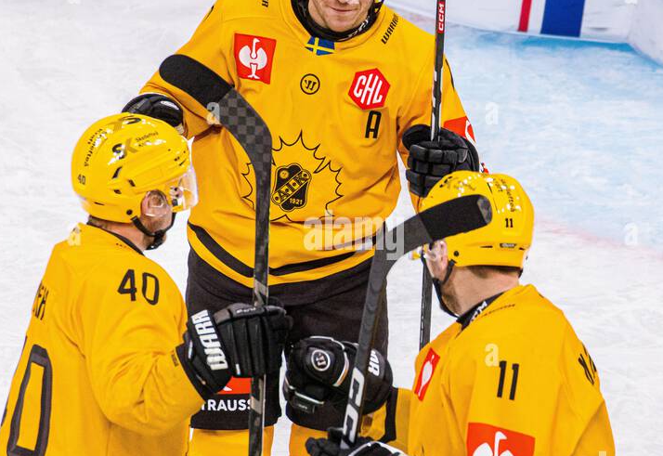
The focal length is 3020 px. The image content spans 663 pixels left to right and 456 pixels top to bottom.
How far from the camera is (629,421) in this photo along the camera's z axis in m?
8.15

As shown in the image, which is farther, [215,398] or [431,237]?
[215,398]

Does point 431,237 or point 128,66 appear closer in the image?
point 431,237

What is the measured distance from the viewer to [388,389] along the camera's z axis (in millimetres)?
5511

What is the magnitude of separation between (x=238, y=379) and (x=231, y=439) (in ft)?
0.77

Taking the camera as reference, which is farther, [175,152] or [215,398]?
[215,398]

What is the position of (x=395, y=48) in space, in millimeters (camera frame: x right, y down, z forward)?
(137, -387, 6522)

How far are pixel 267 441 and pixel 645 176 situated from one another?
4.05 m

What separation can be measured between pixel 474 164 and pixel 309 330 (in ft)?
1.72

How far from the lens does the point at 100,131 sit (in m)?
5.39

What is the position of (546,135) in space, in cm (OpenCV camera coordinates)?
(80, -34, 1119)

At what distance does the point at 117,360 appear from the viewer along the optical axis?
4890 millimetres

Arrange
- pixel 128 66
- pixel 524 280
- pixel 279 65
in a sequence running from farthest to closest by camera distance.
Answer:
pixel 128 66 → pixel 524 280 → pixel 279 65

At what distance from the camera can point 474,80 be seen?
11859 mm

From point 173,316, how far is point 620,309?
417 cm

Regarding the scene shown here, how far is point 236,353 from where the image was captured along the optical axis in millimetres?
4983

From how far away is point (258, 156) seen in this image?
5.66 m

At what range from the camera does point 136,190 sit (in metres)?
5.22

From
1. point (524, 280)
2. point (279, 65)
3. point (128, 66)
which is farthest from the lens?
point (128, 66)

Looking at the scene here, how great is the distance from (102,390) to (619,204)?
18.4 feet

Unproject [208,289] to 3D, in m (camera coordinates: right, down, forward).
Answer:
(-0.27, 0.14, 6.68)

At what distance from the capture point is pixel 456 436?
16.3 feet

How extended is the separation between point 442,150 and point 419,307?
3.00m
